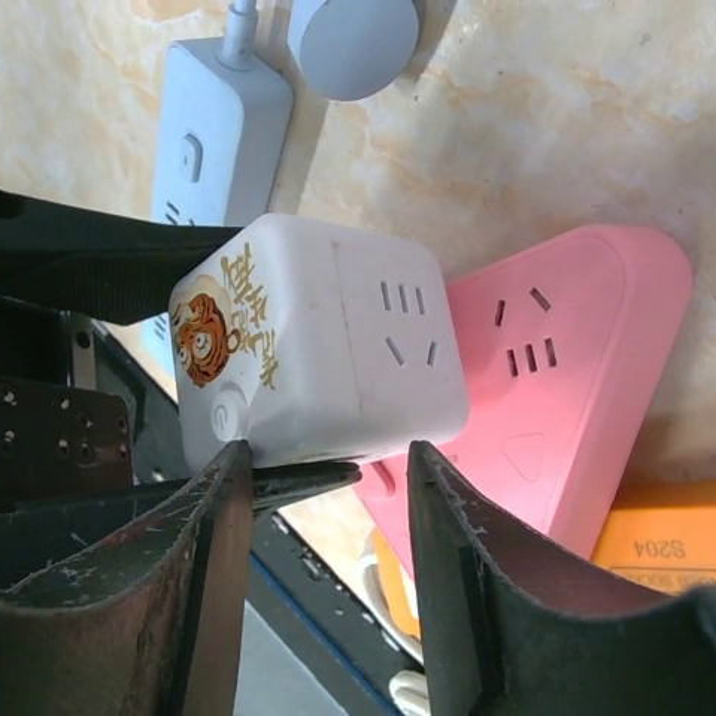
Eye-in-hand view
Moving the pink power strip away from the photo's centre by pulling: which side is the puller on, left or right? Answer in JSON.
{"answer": "right"}

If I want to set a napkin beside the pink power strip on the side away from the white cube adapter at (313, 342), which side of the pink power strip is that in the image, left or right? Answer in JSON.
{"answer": "right"}

